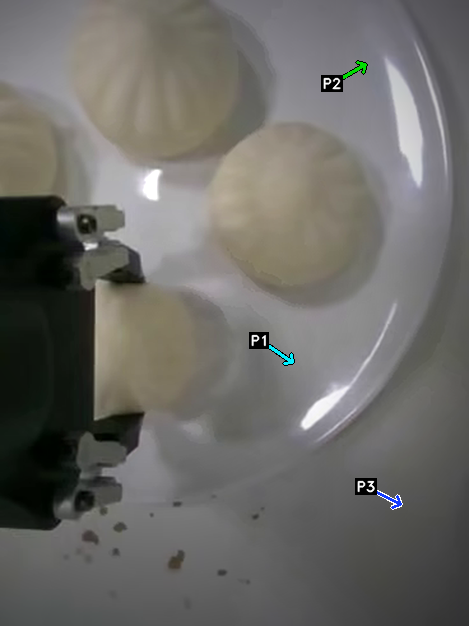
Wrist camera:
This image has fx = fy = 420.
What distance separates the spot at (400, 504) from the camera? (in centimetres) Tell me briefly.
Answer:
I'd say 25.1cm.
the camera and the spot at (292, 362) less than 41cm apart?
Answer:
yes
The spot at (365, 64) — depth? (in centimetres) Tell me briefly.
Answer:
Around 21.3cm.
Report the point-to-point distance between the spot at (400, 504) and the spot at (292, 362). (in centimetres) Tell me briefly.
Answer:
It comes to 11.2cm.
